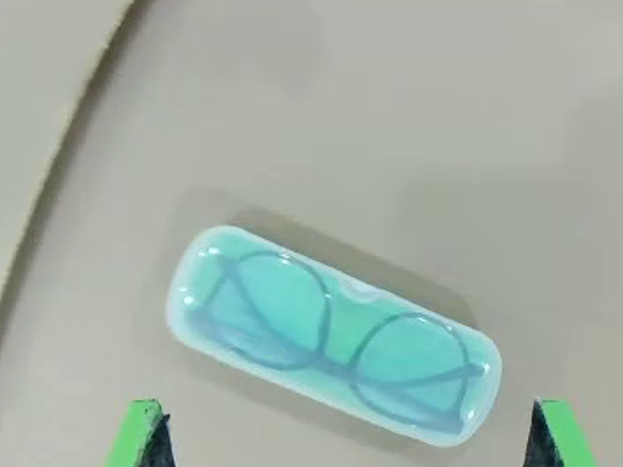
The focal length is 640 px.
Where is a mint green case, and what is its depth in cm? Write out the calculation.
Pixel: (336, 359)
Edges: (176, 271), (492, 408)
Span in pixels = √((492 − 176)² + (408 − 271)²) = 344 px
Actual span ≈ 16.1 cm
Distance from the camera = focal length × actual span / span in pixels = 640 × 16.1 / 344 = 30.0 cm
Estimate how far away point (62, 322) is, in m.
0.297
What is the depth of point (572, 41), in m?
0.318
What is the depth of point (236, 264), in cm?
28.3
